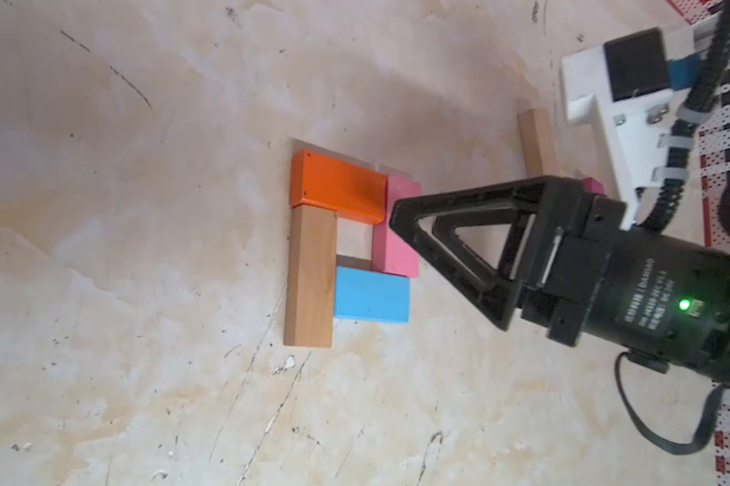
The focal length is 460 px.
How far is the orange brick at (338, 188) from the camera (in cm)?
27.1
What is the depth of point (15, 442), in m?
0.189
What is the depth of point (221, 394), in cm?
23.7
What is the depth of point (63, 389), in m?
0.199
